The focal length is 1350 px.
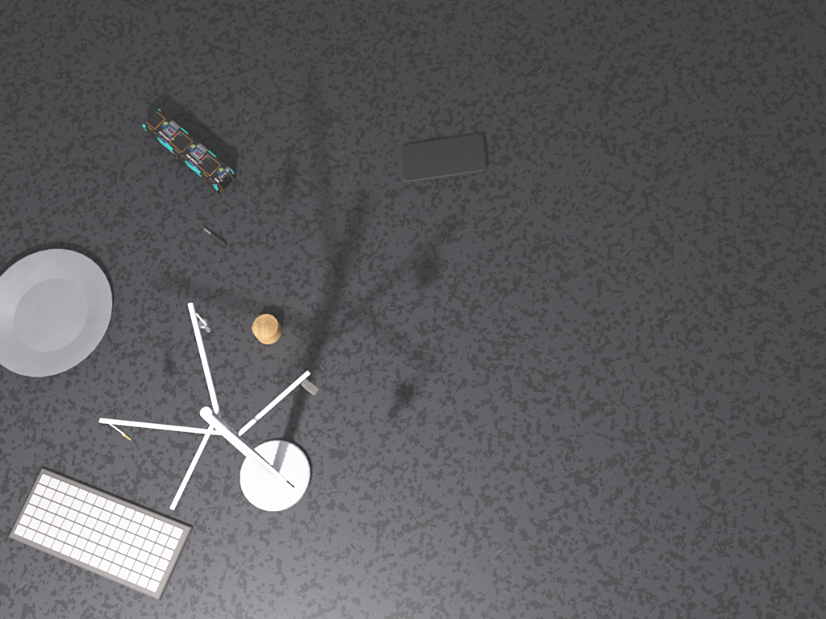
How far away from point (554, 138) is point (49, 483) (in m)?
1.08

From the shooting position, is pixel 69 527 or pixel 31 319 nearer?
pixel 69 527

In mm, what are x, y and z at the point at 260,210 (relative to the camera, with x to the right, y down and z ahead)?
(-281, -182, 2499)

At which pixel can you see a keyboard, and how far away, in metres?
(101,533), 2.316 metres

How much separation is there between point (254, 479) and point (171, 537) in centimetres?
17.0

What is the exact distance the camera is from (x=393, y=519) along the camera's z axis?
225.8 centimetres

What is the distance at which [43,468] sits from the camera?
7.798ft

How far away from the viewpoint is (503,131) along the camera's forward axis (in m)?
2.48

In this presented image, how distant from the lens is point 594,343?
2308 millimetres

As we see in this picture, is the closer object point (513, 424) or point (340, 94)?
point (513, 424)

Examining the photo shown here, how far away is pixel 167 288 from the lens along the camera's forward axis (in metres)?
2.47

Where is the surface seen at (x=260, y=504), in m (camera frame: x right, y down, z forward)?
(-0.257, 0.329, 2.289)

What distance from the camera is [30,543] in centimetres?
233.0

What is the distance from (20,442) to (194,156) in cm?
60.7

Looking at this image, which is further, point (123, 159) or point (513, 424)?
point (123, 159)

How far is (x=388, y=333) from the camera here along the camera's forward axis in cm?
237.5

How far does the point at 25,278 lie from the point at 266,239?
46.0 cm

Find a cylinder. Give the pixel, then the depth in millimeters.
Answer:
[266,329], 2385 millimeters

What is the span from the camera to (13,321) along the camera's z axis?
8.191 feet
